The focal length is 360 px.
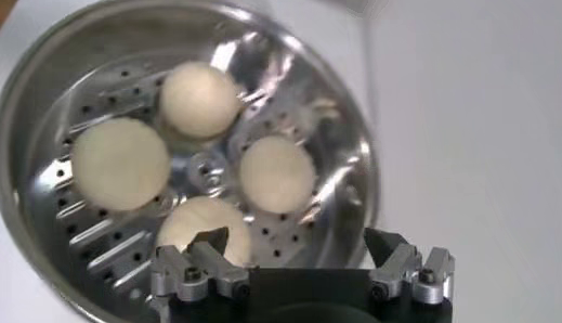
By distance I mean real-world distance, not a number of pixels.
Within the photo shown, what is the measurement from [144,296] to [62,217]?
0.090m

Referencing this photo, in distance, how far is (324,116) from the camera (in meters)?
0.373

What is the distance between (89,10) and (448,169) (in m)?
0.459

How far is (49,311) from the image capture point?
367 millimetres

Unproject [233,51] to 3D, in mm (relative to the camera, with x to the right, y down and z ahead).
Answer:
(-53, -121, 387)

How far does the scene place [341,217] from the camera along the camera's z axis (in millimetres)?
341

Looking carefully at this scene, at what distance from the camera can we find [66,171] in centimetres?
29.4

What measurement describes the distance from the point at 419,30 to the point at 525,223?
1.304 ft

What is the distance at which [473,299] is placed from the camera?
406mm

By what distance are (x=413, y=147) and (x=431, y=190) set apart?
0.282ft

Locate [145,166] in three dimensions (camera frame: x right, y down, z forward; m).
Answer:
(-0.108, 0.004, 0.283)

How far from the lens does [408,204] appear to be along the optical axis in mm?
545

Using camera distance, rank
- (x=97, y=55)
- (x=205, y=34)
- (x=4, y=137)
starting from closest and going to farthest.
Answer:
1. (x=4, y=137)
2. (x=97, y=55)
3. (x=205, y=34)

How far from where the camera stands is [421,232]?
50.5cm

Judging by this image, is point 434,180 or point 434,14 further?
point 434,14

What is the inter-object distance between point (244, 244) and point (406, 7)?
613 mm

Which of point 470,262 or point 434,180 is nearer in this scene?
point 470,262

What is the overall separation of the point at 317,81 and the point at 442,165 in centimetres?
25.1

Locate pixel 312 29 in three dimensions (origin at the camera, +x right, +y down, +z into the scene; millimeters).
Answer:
(65, -272, 723)

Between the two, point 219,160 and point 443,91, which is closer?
point 219,160

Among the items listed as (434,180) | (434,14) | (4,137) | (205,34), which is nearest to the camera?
(4,137)

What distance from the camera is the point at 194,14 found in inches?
13.34

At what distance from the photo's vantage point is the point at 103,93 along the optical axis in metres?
0.332
